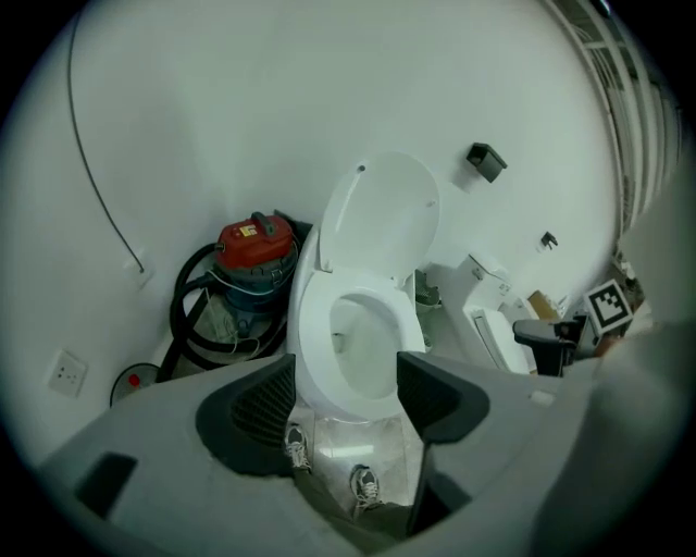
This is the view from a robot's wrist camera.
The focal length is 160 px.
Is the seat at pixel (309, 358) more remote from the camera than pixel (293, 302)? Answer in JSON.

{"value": false}

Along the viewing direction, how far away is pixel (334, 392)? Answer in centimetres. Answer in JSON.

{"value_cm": 29.5}

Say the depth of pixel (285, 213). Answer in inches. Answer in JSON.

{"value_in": 32.0}

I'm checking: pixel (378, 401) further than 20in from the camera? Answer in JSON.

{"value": false}

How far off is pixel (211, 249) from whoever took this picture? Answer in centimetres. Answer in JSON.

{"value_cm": 63.5}

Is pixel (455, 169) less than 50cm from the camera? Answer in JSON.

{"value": false}

